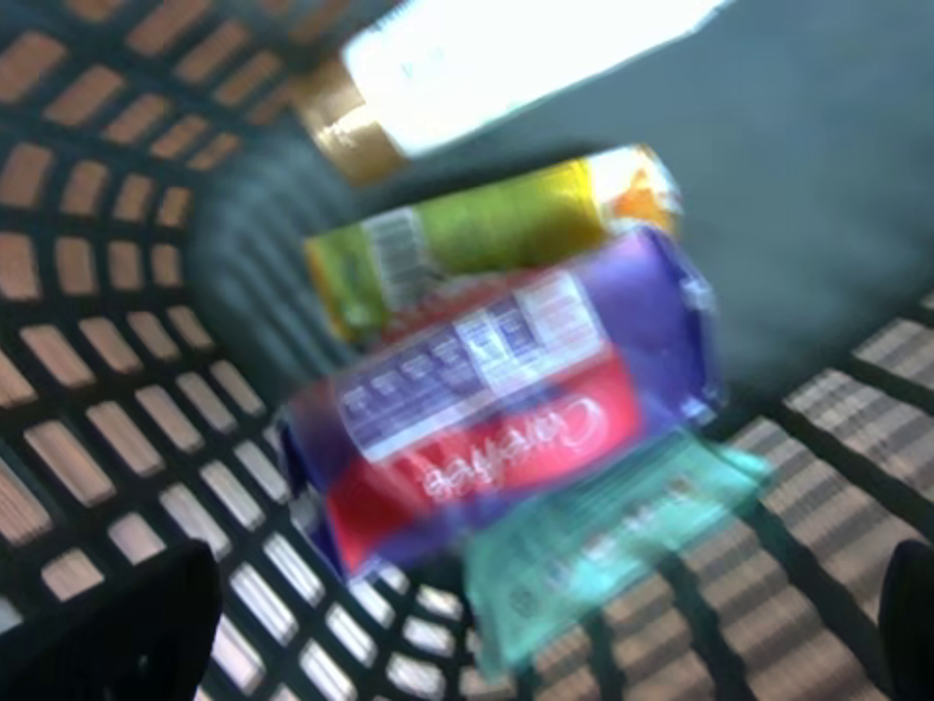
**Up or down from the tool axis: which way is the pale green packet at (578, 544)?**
down

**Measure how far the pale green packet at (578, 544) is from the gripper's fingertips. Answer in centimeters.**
15

